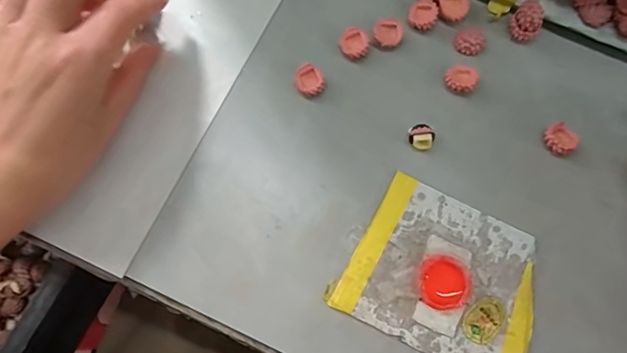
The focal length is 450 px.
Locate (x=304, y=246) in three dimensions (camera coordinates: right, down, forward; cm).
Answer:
(-0.5, 4.3, 27.8)

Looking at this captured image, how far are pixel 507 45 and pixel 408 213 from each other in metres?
0.139

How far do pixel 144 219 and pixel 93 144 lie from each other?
5.2 centimetres

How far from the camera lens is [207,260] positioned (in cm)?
27.4

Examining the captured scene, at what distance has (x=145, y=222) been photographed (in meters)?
0.280

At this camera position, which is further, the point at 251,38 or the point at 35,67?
the point at 251,38

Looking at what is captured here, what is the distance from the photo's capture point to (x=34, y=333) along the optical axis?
0.447 metres

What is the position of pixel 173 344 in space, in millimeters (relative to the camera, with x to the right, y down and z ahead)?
(-130, 158, 435)

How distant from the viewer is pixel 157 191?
11.22 inches

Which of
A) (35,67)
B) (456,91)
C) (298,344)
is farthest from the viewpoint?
(456,91)

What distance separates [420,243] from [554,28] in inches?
7.04

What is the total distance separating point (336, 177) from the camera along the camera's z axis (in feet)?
0.944

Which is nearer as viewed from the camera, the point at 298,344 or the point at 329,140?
the point at 298,344

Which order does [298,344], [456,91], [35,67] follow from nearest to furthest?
[35,67], [298,344], [456,91]

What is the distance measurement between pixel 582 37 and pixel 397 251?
194 millimetres

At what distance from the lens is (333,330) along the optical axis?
0.866ft

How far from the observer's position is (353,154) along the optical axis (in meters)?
0.290

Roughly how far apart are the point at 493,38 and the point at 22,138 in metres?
0.289

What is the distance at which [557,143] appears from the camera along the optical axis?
27.6cm

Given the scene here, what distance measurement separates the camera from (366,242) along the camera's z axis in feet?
0.890

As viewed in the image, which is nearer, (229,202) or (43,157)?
(43,157)

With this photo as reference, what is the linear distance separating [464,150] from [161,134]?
19.3 cm

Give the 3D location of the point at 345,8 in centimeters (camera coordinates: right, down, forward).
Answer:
(2.2, -11.6, 31.1)
